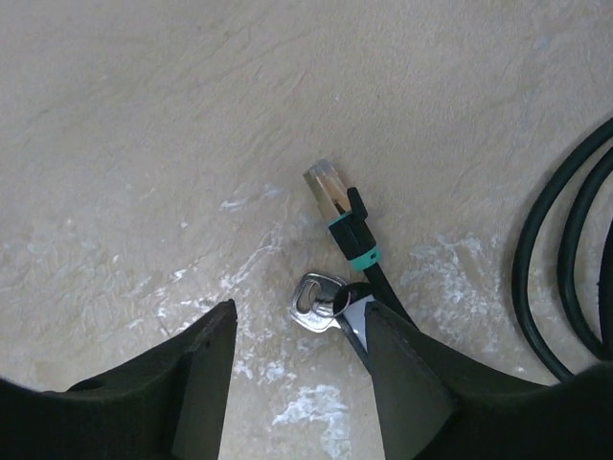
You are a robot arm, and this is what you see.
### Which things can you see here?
Two gripper fingers, a coiled dark cable, a connector with a clear cap, a silver metal piece with a hole, and a pale worn surface.

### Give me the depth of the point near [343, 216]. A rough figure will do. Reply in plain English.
The camera is 6 inches from the point near [343, 216].

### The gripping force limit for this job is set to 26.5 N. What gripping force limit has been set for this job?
26.5 N

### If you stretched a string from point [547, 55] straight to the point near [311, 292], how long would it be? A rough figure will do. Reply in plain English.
Around 5 inches, point to point.

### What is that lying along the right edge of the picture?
It is a dark cable or hose lying in loose coils.

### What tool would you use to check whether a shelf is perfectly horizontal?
A spirit level

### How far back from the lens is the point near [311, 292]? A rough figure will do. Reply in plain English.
Estimated at 7 inches.

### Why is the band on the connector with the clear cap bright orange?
The band on that connector is actually teal green, not orange.

